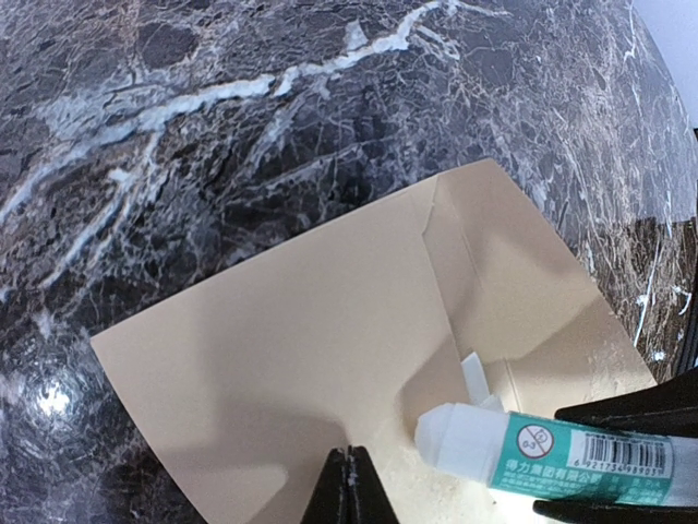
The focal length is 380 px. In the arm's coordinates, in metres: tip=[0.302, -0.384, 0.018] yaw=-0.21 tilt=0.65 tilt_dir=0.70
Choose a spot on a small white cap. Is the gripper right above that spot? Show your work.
Small white cap: at (459, 437)
Where the gripper would land: (341, 456)
Offset right in the picture ~ 0.025 m
Offset up in the picture ~ 0.008 m
Picture right, in the arm's axes = (cos(yaw), sin(yaw)) = (cos(-0.21), sin(-0.21)) = (0.978, -0.208)
Picture up, in the arm's axes = (-sin(yaw), cos(yaw)) = (0.208, 0.978)
Move = offset right * picture right + offset up * picture up = 0.025 * (0.978, -0.208) + 0.008 * (0.208, 0.978) = (0.026, 0.003) m
New position = tip + move = (0.302, -0.384) + (0.026, 0.003) = (0.328, -0.381) m
Distance to move = sqrt(0.026**2 + 0.003**2) = 0.026 m
Lined up (within 0.02 m)? 0.026 >= 0.02, so no
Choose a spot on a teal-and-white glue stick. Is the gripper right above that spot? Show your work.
Teal-and-white glue stick: at (537, 457)
Where the gripper would land: (341, 456)
Offset right in the picture ~ 0.037 m
Offset up in the picture ~ 0.003 m
Picture right, in the arm's axes = (cos(yaw), sin(yaw)) = (cos(-0.21), sin(-0.21)) = (0.978, -0.208)
Picture up, in the arm's axes = (-sin(yaw), cos(yaw)) = (0.208, 0.978)
Move = offset right * picture right + offset up * picture up = 0.037 * (0.978, -0.208) + 0.003 * (0.208, 0.978) = (0.037, -0.005) m
New position = tip + move = (0.302, -0.384) + (0.037, -0.005) = (0.339, -0.389) m
Distance to move = sqrt(0.037**2 + (-0.005)**2) = 0.037 m
Lined up (within 0.02 m)? 0.037 >= 0.02, so no
